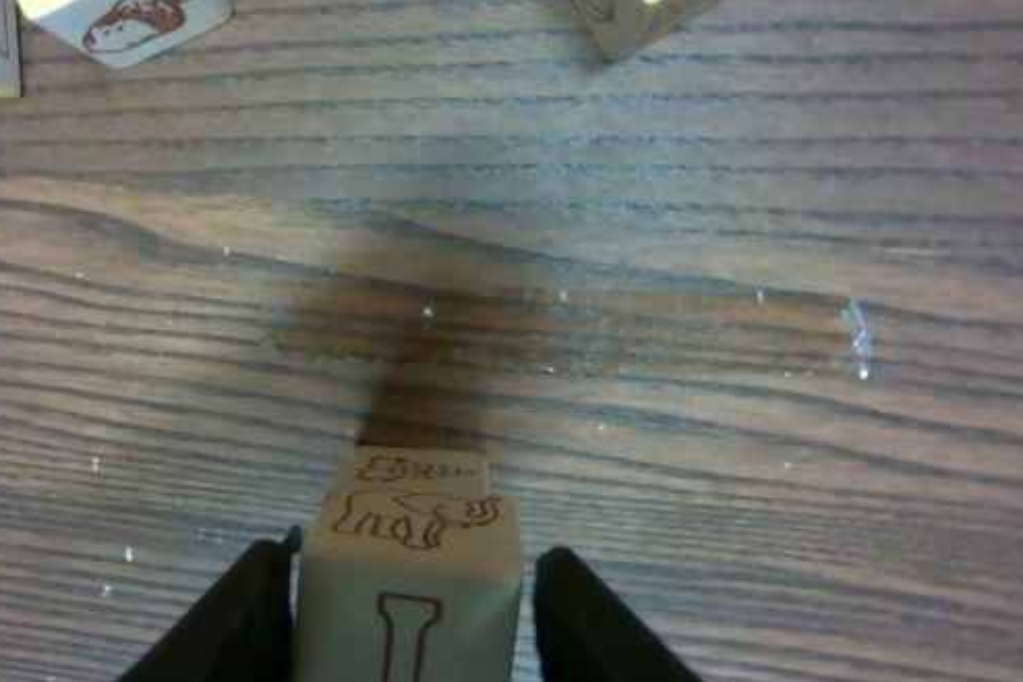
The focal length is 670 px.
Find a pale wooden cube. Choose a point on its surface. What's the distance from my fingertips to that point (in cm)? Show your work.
Where the fingertips would meet: pixel (429, 582), depth ≈ 9.5 cm
Pale wooden cube: pixel (121, 9), depth ≈ 12.5 cm
Forward = object depth − fingertip depth = 12.5 − 9.5 = 3.0 cm
Right of the fingertips ≈ -5.8 cm
Down from the fingertips ≈ -9.6 cm
Total distance = √(forward² + right² + down²) = √(3.0² + (-5.8)² + (-9.6)²) = 11.6 cm
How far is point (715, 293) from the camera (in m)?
0.14
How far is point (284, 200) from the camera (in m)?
0.15
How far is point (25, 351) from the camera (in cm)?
15.4
